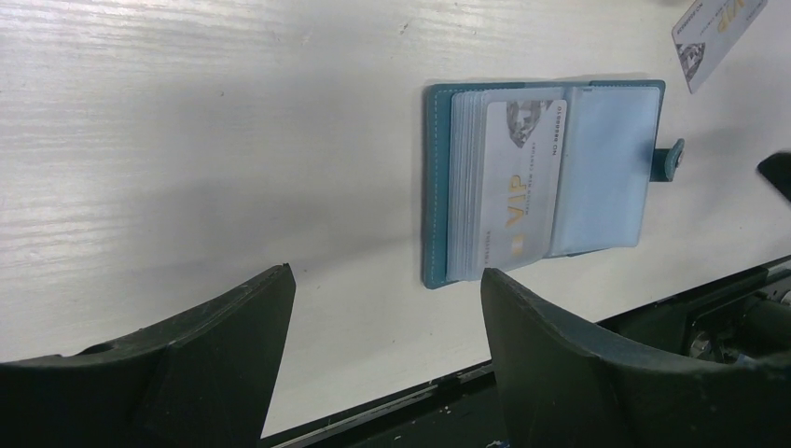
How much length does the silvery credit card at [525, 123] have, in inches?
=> 3.4 inches
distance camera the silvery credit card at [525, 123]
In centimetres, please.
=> 19.6 centimetres
